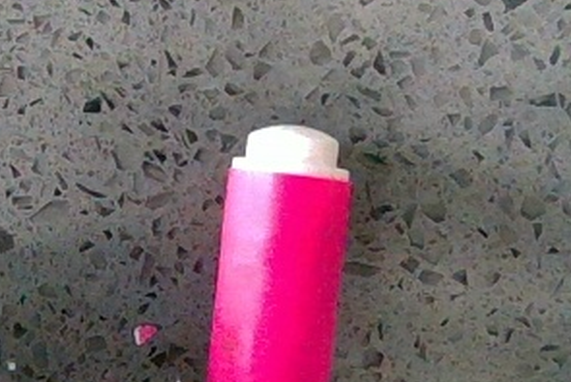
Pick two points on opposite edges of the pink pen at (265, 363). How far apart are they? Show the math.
Physical size ≈ 1.5 cm
Opposite edges: (207, 357), (330, 370)
Size in the image = √((330 - 207)² + (370 - 357)²) = 124 px
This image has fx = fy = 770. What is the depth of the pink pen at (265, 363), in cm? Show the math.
Distance = focal length · physical size / size in the image = 770 · 1.5 / 124 = 9.3 cm
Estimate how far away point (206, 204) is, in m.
0.104
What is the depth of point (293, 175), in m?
0.090
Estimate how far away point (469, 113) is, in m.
0.103
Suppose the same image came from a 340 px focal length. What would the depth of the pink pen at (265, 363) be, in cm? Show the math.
Distance = focal length · physical size / size in the image = 340 · 1.5 / 124 = 4.1 cm
